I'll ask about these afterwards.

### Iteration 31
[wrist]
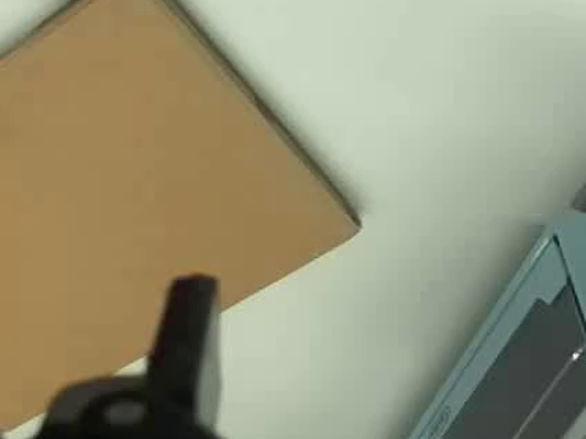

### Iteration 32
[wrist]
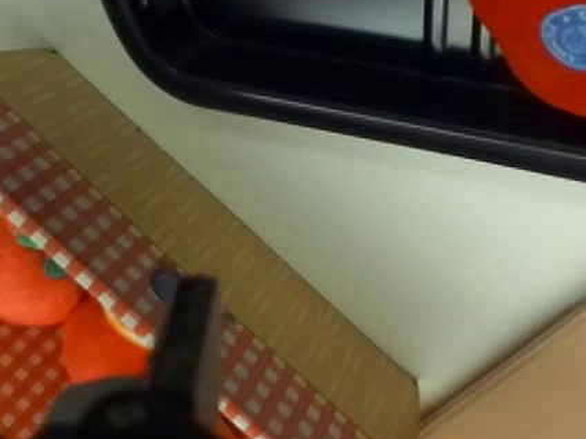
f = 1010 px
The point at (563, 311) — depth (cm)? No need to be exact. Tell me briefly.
About 40 cm from the camera.
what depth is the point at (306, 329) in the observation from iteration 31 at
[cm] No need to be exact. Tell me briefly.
The point at (306, 329) in the observation from iteration 31 sits about 55 cm away.
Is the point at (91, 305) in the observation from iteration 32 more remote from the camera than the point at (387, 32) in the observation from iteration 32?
Yes
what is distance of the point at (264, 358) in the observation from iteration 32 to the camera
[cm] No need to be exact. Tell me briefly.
It's about 39 cm away.
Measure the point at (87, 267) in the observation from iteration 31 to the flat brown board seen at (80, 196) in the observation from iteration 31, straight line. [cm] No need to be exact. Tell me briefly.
Approximately 4 cm.
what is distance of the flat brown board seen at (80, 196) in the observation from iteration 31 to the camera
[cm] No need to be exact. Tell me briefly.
49 cm from the camera.
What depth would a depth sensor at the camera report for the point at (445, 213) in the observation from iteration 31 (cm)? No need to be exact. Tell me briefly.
About 51 cm.
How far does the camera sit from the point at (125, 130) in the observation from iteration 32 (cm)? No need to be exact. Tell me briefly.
Approximately 44 cm.
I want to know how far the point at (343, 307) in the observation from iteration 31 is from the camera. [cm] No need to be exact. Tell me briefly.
Roughly 55 cm from the viewpoint.
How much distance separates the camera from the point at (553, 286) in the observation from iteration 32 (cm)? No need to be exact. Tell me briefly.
Its depth is about 39 cm.
